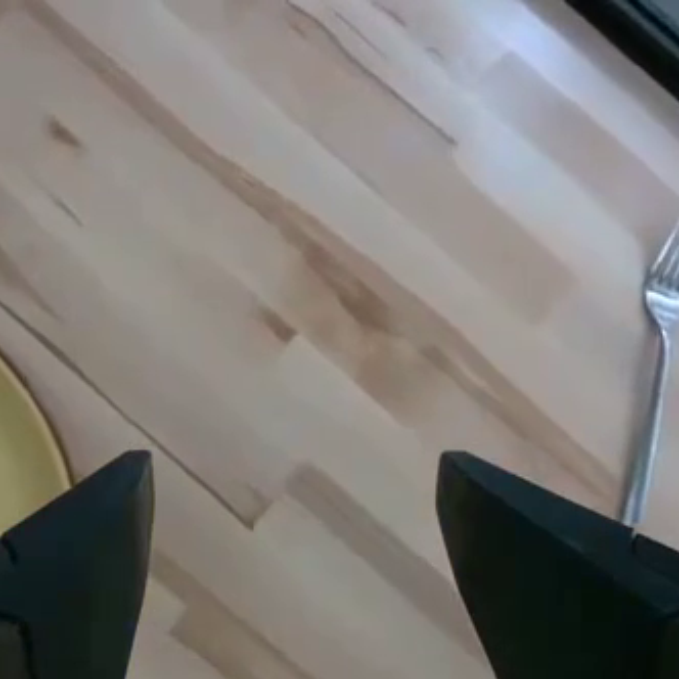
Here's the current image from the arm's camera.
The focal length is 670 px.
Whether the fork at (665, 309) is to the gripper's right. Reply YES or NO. YES
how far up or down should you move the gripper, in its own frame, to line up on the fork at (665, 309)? It's 2.0 in down.
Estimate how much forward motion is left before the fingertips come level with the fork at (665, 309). About 11.4 in along the axis.
